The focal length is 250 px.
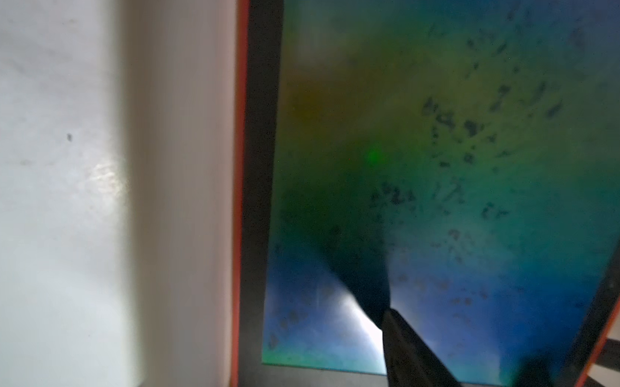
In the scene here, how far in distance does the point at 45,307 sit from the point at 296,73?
0.11m

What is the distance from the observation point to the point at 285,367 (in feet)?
0.35

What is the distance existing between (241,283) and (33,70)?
8.6cm

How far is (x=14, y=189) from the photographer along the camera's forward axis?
7.3 cm

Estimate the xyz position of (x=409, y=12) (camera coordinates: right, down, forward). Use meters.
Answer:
(0.028, -0.049, 0.070)

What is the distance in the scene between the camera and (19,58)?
63 millimetres

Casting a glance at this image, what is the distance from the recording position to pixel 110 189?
8.1 cm

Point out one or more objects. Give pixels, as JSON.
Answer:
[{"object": "cream wall", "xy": [182, 193]}]

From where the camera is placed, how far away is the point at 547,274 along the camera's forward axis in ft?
0.32

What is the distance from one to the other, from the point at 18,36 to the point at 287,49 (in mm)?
71

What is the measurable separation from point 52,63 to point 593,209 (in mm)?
177

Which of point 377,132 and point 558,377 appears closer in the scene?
point 377,132

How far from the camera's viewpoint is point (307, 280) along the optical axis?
96 millimetres

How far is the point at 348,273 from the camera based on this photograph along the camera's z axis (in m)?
0.10

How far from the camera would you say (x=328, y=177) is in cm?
8.5

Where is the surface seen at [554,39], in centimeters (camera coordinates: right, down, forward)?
(7.2, -4.2, 7.3)
